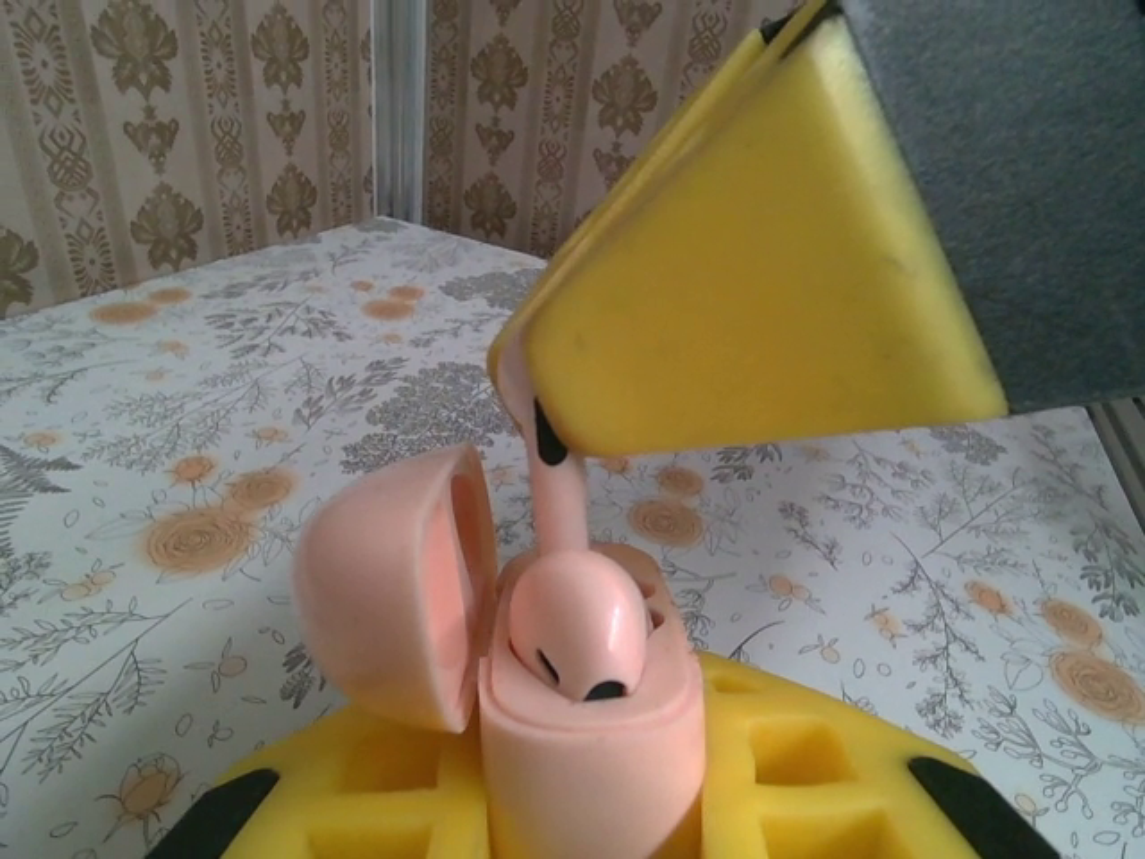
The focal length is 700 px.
For a robot that picked up the coral-pink charging case at (x=396, y=562), which way would it carry it to reach the earbud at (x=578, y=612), left or right in the frame?
right

Assess: is the earbud too wide for a finger spread of 25 mm? (yes/no)
no

